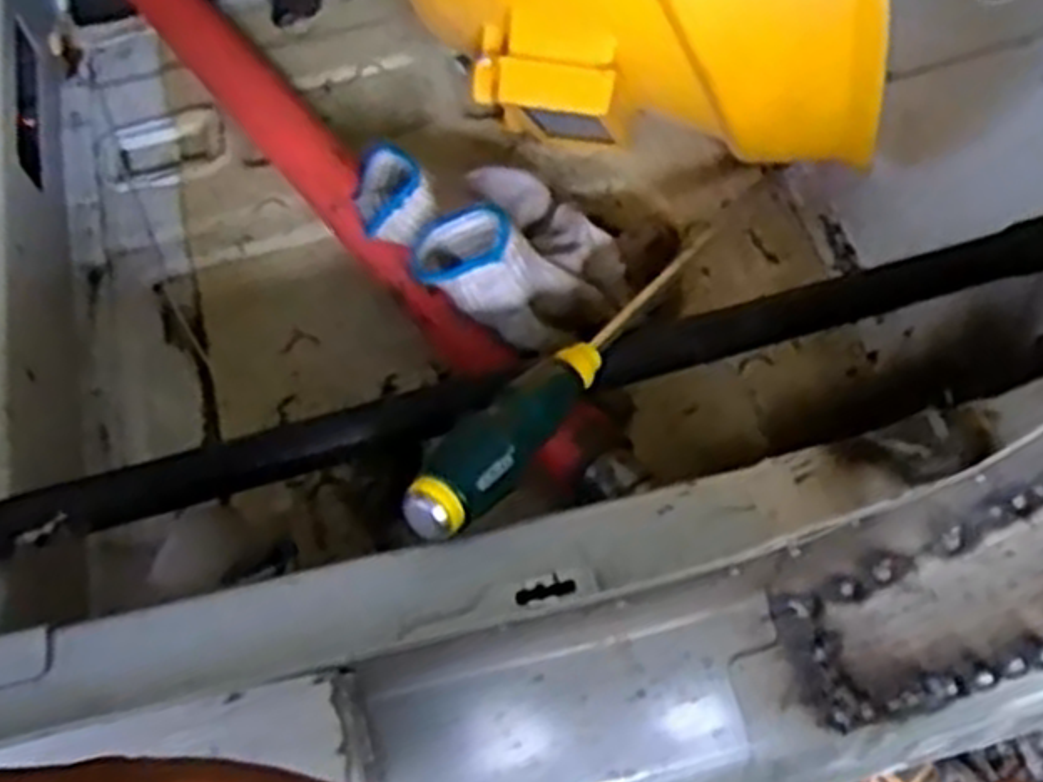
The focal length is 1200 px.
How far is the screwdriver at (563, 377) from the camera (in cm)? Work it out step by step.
Edge pixels: (403, 504), (714, 230)
True size parallel to the image plane ≈ 19.4 cm
Size in the image = √((714 − 403)² + (504 − 230)²) = 414 px
Depth = focal length × true size ÷ size in the image = 1200 × 19.4 ÷ 414 = 56.2 cm
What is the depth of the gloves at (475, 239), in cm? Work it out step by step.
Edge pixels: (370, 150), (605, 317)
True size parallel to the image plane ≈ 15.6 cm
Size in the image = √((605 − 370)² + (317 − 150)²) = 288 px
Depth = focal length × true size ÷ size in the image = 1200 × 15.6 ÷ 288 = 65.0 cm
